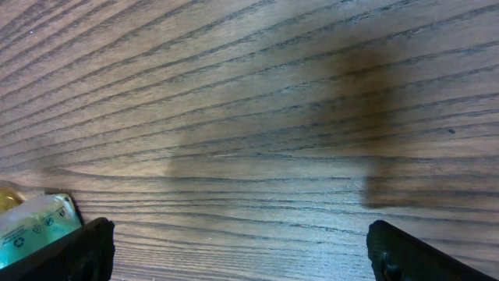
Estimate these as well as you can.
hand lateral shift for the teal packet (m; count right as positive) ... -0.118
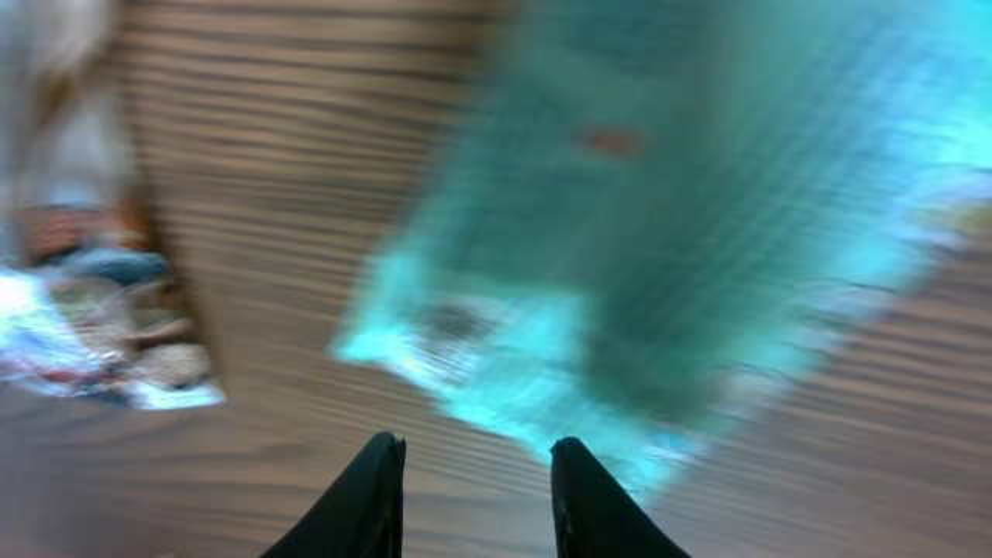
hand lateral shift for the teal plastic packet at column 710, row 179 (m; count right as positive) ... +0.043
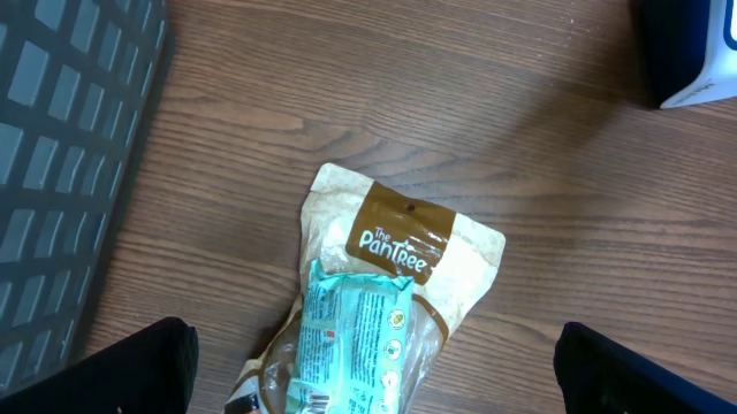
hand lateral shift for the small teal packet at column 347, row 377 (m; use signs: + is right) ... -0.014
